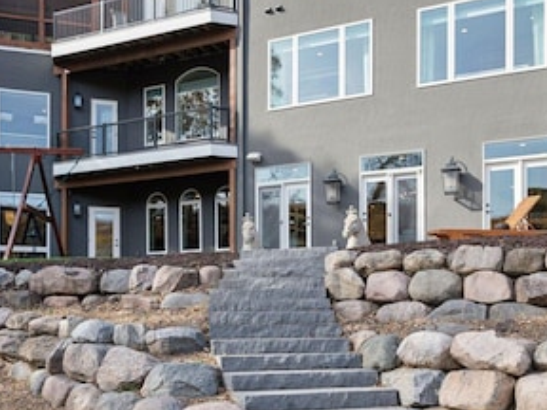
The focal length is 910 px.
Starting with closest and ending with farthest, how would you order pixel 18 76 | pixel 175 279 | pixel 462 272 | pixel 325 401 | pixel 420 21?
1. pixel 325 401
2. pixel 462 272
3. pixel 175 279
4. pixel 420 21
5. pixel 18 76

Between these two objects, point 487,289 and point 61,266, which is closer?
point 487,289

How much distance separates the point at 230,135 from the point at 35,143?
5.24 m

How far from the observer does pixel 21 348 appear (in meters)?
9.90

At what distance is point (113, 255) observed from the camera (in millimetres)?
21259

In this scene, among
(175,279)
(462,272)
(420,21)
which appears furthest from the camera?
(420,21)

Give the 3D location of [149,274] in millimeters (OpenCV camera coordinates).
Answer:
(-1604, 887, 11680)

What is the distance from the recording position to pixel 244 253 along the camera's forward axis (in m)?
12.6

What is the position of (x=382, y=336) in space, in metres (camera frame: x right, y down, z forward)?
(1.01, 1.22, 8.65)

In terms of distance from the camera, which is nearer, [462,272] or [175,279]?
[462,272]

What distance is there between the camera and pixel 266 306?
33.2 feet

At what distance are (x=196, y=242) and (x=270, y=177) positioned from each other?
3.29 m

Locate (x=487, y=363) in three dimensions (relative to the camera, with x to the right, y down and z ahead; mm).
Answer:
(1723, 1275, 7569)

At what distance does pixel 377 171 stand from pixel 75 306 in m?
6.79

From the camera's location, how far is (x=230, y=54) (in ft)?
60.9

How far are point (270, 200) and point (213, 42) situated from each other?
12.1 ft

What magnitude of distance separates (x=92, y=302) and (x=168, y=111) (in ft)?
34.2

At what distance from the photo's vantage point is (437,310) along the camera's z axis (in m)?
9.41

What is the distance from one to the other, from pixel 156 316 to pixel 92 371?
175 centimetres

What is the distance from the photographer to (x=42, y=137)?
21.2 m

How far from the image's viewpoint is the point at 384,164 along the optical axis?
53.5 ft

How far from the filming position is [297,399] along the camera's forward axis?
25.4 feet

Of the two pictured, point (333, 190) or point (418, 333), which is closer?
point (418, 333)
